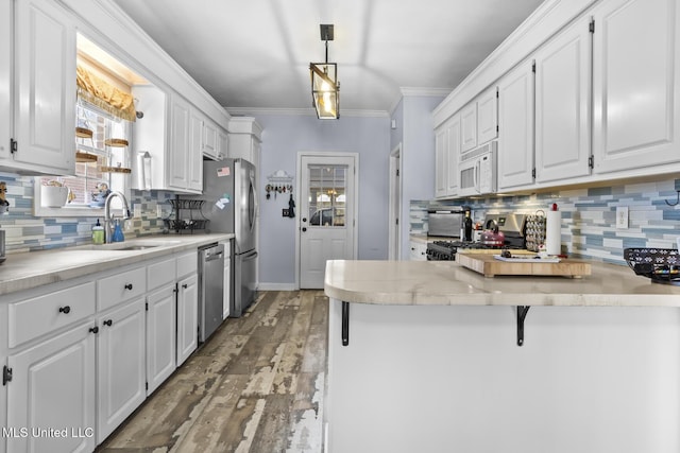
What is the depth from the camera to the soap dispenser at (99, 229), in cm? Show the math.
Edges: (98, 218), (98, 244)
Physical size across the view ≈ 17.4 cm
Size in pixels = 244 - 218 = 26 px
Focal length ≈ 390 px
Distance = focal length * physical size / size in pixels = 390 * 17.4 / 26 = 261.0 cm
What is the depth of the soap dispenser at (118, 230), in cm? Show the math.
Edges: (118, 218), (117, 242)
Physical size across the view ≈ 17.1 cm
Size in pixels = sqrt((118 - 117)^2 + (242 - 218)^2) = 24 px
Distance = focal length * physical size / size in pixels = 390 * 17.1 / 24 = 277.9 cm
